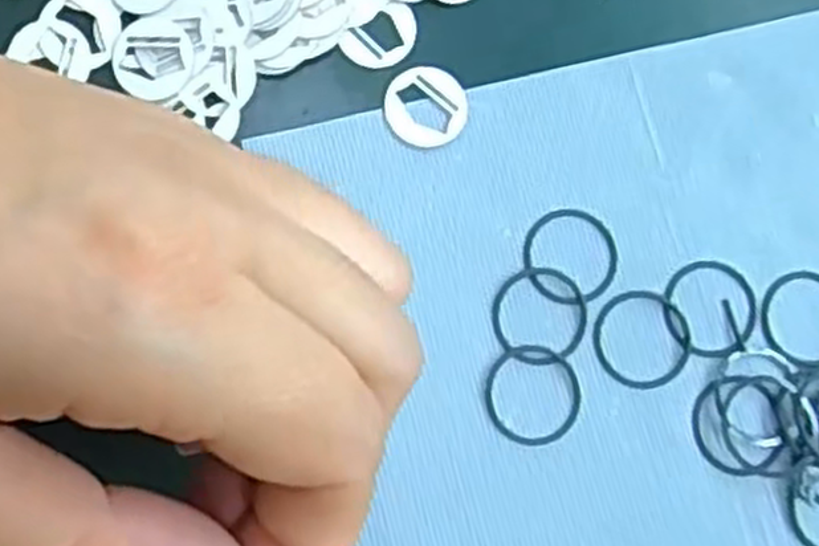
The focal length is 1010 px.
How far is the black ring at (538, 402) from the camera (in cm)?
21.4
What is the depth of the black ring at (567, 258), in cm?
21.9
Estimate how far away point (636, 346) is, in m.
0.21
